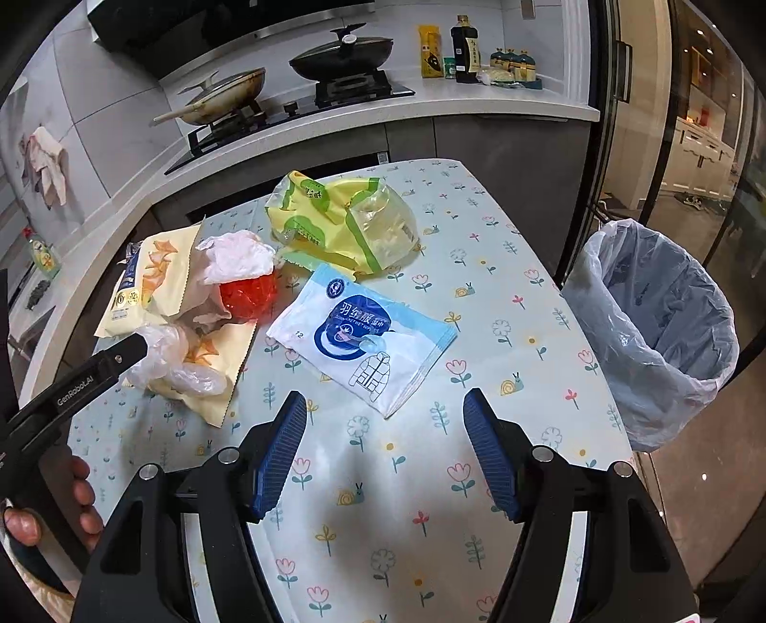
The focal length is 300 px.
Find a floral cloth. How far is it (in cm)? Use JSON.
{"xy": [387, 524], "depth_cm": 15.9}
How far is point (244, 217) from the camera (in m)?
0.442
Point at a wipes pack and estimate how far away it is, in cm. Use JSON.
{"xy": [373, 344], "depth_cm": 22.0}
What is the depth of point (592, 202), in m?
0.801
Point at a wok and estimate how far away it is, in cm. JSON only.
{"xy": [230, 94], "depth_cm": 58.3}
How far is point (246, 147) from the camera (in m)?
0.568
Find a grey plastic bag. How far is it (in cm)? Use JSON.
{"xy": [631, 273], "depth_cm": 33.6}
